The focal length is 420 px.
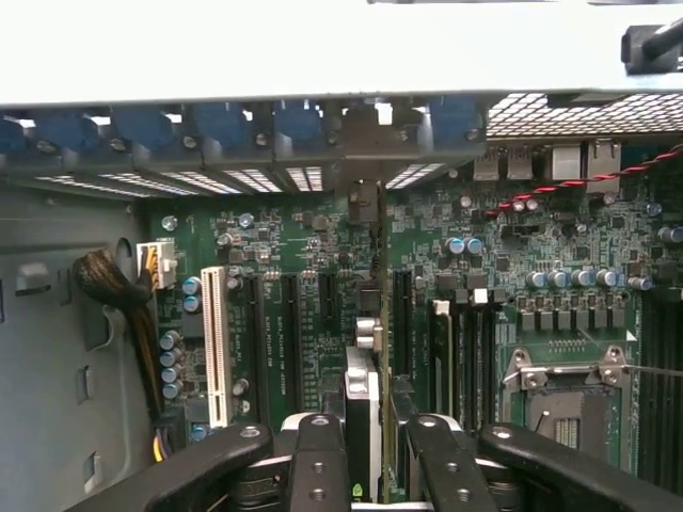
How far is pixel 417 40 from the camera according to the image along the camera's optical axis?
80 mm

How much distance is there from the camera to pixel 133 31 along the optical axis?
0.254ft

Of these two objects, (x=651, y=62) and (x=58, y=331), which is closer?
(x=651, y=62)

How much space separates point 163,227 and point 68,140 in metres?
0.122

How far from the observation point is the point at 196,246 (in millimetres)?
230

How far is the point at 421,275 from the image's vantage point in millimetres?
235

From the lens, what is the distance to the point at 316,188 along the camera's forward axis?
0.682 ft

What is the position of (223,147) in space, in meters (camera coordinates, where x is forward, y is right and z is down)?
(0.118, -0.033, -0.032)

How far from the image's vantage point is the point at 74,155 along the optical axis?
0.389 feet

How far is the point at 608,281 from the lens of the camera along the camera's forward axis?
23.1 cm

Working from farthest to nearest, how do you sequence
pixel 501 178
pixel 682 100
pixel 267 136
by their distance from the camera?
pixel 501 178
pixel 682 100
pixel 267 136

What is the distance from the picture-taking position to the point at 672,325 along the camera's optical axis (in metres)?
0.241

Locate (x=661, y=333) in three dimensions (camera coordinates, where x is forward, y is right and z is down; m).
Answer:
(0.241, 0.186, 0.042)

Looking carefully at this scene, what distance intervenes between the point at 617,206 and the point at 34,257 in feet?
0.925

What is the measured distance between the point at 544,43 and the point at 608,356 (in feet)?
0.725

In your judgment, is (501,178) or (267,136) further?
(501,178)

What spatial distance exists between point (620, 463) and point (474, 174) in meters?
0.193
